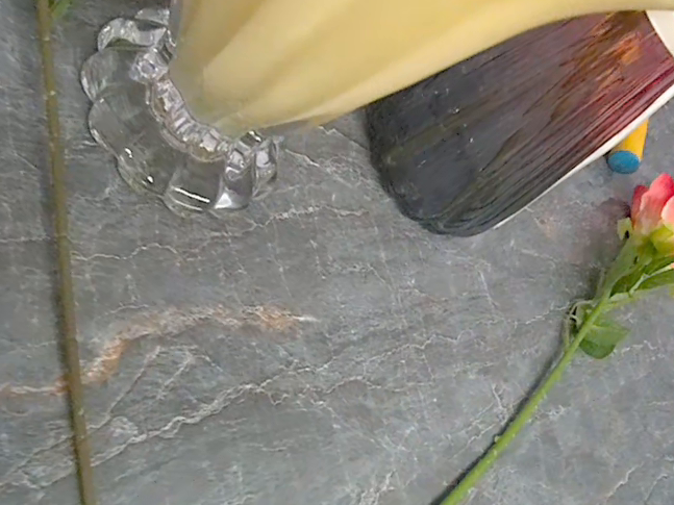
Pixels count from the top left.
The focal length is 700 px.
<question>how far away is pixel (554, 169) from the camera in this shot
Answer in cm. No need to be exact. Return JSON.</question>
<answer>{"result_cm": 35}</answer>
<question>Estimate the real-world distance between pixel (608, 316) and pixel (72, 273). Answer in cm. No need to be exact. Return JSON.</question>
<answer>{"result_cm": 37}</answer>
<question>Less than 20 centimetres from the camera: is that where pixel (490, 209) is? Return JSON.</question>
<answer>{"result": false}</answer>
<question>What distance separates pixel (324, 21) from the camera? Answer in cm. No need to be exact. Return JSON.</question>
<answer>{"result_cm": 21}</answer>
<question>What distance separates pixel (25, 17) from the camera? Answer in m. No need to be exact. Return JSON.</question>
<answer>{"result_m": 0.30}</answer>
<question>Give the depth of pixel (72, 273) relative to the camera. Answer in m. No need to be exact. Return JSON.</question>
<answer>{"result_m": 0.28}</answer>
